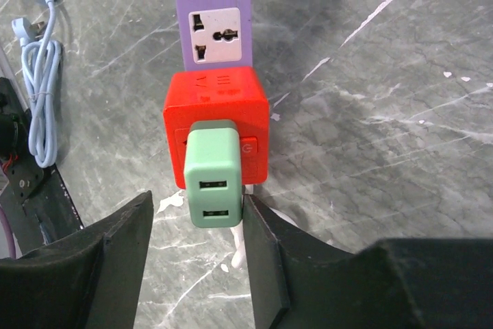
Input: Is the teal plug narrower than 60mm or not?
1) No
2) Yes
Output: 2)
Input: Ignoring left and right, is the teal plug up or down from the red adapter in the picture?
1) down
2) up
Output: 1)
